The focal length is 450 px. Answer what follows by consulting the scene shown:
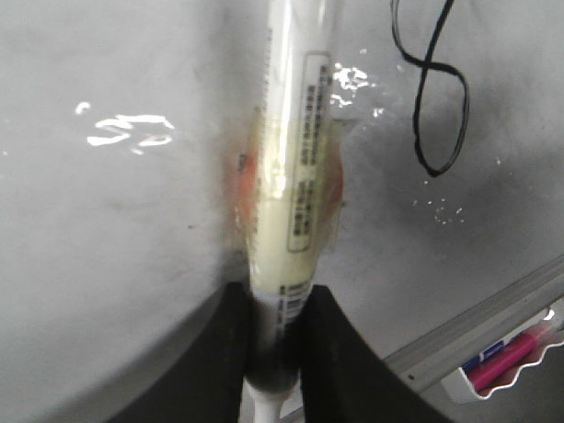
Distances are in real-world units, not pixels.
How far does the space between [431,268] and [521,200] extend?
0.068 m

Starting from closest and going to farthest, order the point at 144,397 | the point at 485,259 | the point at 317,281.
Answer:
the point at 144,397 < the point at 317,281 < the point at 485,259

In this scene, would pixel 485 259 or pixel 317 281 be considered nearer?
pixel 317 281

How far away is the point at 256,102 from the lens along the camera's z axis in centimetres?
10.7

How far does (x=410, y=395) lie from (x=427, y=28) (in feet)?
0.415

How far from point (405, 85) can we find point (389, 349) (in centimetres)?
9.5

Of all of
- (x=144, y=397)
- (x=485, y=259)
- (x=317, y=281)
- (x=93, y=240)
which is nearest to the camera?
(x=144, y=397)

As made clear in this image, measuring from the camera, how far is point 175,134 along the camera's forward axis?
98 mm

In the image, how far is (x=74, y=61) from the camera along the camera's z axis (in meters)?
0.084

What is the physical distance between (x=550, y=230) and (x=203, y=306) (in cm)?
20.1

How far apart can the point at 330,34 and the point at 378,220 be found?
0.269 feet

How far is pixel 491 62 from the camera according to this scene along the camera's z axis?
18.0 cm

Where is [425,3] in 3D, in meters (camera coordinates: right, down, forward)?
(0.048, -0.070, 0.152)

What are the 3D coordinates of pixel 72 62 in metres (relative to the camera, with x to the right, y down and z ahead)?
(-0.039, -0.028, 0.084)

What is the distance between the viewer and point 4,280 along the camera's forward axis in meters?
0.084

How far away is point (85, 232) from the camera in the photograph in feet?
0.297

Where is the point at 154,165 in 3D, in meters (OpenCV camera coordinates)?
(-0.027, -0.010, 0.096)

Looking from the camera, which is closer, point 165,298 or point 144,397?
point 144,397

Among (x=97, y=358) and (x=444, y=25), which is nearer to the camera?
(x=97, y=358)

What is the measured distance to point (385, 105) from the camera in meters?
0.151

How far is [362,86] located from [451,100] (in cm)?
4.6

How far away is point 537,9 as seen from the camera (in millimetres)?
191

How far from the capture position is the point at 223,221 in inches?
4.26
